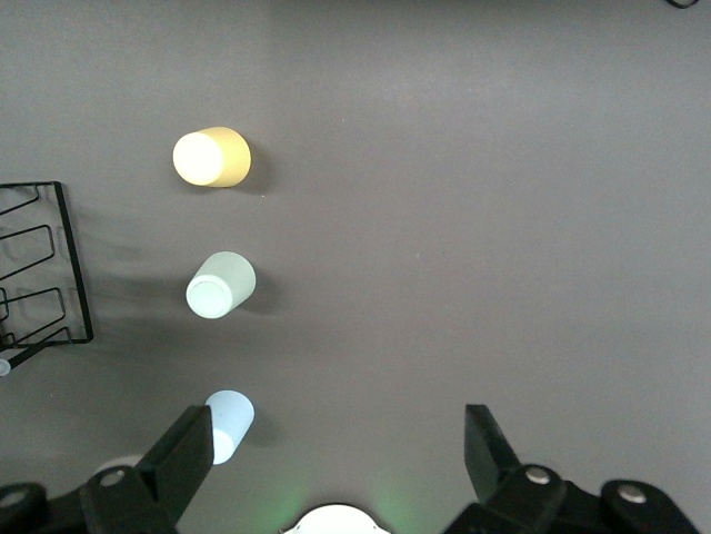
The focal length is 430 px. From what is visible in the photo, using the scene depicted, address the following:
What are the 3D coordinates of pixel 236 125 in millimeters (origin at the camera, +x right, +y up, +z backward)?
(-155, 181, -542)

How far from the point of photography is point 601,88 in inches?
21.26

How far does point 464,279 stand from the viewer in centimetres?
60.6

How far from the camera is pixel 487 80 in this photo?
53.4cm

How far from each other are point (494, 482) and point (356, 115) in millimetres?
497

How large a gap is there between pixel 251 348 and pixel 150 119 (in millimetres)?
335

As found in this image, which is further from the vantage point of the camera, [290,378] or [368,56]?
[290,378]

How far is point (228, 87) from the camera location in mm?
529

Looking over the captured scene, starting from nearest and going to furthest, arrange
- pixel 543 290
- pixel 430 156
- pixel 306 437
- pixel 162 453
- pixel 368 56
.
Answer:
1. pixel 162 453
2. pixel 368 56
3. pixel 430 156
4. pixel 543 290
5. pixel 306 437

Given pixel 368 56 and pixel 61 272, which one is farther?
pixel 61 272

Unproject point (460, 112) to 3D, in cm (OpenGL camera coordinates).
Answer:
(13.0, 19.8, -54.4)

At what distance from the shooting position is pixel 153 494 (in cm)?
11.2

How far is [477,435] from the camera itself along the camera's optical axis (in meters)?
0.131

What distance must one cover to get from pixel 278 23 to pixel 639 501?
22.19 inches

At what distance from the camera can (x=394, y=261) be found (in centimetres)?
59.6

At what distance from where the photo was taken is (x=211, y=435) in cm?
15.4

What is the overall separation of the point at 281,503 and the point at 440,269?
1.539 ft

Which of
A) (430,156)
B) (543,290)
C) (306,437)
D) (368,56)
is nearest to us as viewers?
(368,56)

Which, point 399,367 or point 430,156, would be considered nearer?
point 430,156

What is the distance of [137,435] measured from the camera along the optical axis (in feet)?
2.180

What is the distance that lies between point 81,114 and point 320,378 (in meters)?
0.475

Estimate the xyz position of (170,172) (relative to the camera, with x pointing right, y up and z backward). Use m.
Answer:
(-0.244, 0.124, -0.557)

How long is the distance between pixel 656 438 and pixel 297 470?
22.96 inches
